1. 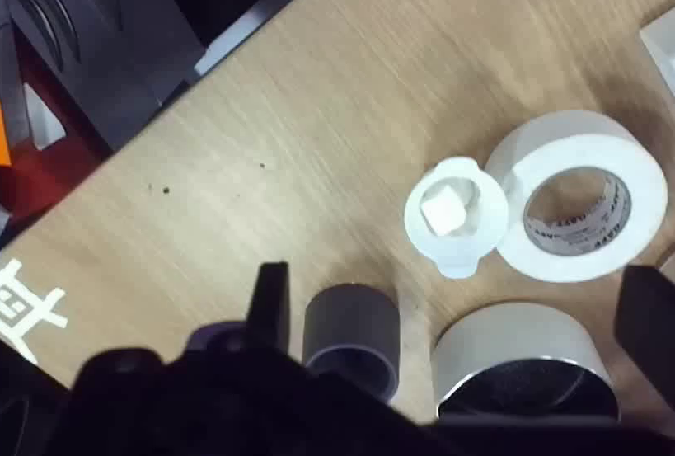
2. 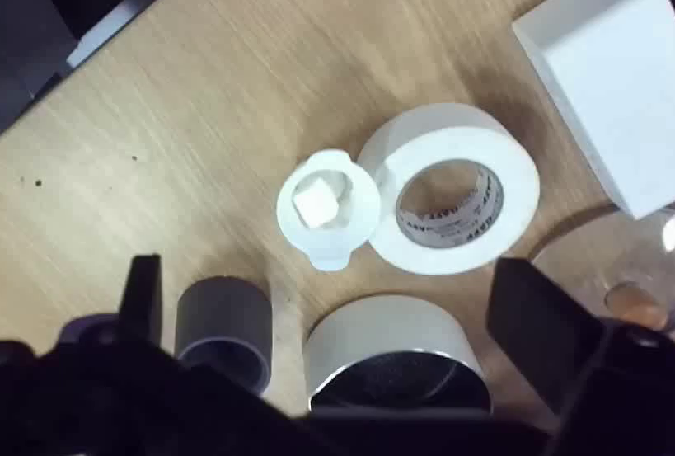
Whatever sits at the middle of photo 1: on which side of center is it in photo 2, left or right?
left
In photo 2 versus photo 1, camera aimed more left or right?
right
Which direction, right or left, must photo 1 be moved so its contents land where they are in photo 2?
left
